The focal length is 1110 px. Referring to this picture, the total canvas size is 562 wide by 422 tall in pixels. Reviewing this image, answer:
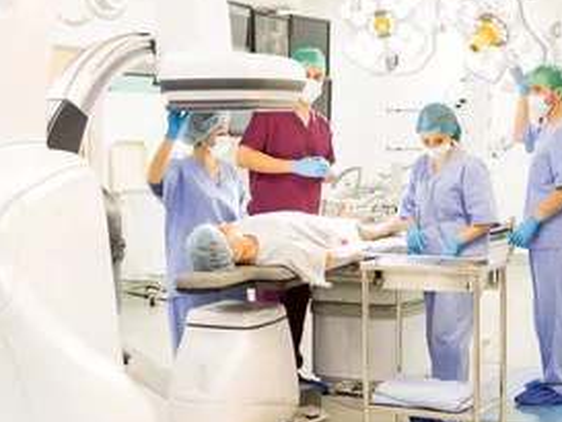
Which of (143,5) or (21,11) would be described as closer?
(21,11)

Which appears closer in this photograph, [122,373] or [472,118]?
[122,373]

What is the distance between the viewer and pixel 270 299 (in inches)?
205

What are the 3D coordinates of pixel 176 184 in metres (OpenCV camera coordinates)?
(-0.45, -0.12, 4.86)

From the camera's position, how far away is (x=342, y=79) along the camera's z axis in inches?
451

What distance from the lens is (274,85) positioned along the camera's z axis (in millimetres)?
3617

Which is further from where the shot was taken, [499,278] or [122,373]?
[499,278]

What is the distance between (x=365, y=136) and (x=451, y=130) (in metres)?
6.70

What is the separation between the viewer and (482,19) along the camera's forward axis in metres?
6.70

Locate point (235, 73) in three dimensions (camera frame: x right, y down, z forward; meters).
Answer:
(-0.14, -0.43, 3.52)

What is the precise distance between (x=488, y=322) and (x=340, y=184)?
2.32m

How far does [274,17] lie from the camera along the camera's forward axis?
7623mm

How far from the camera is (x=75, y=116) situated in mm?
3557

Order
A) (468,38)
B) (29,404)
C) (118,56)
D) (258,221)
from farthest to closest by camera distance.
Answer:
(468,38) > (258,221) > (118,56) > (29,404)

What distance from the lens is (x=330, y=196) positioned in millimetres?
8160

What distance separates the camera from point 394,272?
4.14 m

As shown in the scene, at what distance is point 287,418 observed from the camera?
4.56 metres

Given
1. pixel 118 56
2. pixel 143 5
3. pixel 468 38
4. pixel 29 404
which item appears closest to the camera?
pixel 29 404

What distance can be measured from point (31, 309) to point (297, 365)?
7.49 feet

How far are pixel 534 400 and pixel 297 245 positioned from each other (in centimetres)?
160

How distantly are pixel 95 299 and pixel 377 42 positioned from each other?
3.32 m

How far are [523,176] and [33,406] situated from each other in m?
8.39

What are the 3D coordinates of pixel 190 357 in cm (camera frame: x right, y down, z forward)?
(-35, 57, 436)
